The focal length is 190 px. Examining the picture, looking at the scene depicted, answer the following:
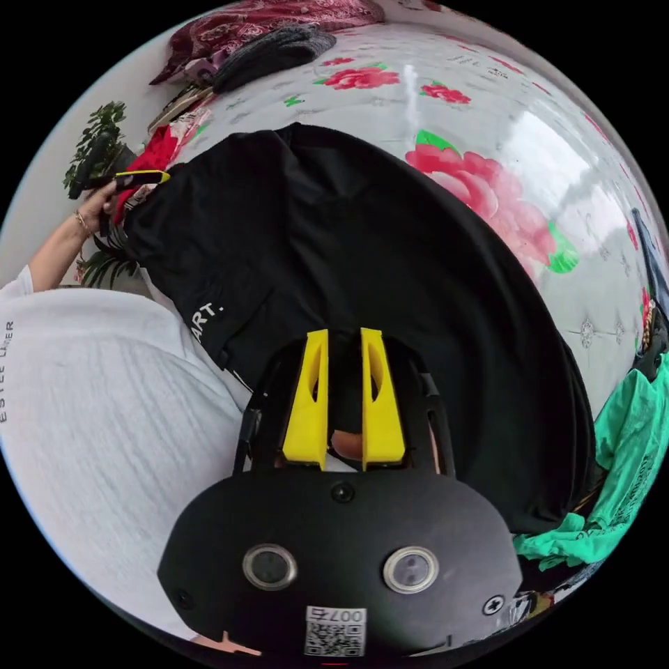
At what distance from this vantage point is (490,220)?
0.163 m

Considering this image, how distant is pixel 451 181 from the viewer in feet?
0.565
